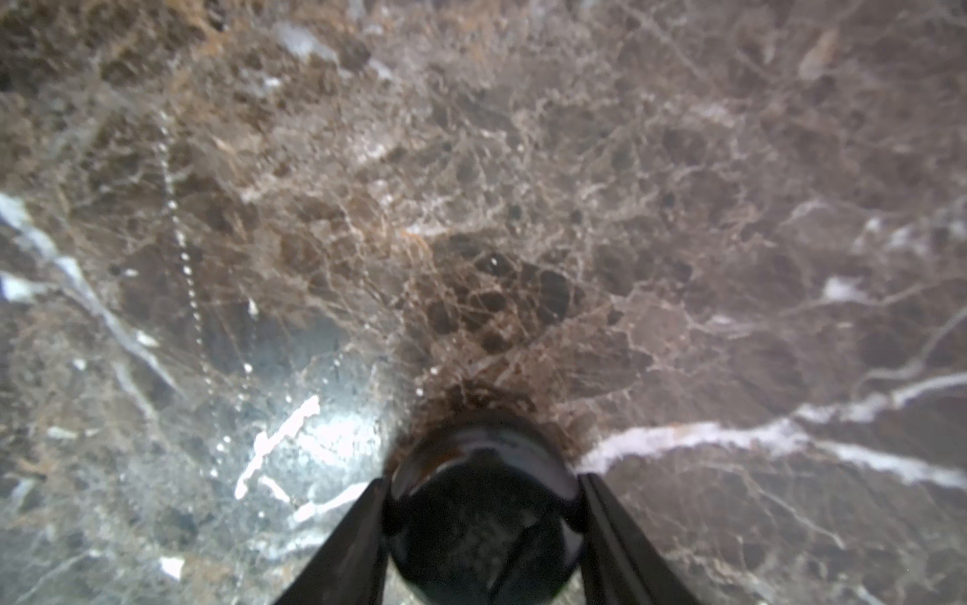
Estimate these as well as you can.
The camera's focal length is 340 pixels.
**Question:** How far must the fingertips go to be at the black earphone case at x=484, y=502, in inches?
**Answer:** 0.7 inches

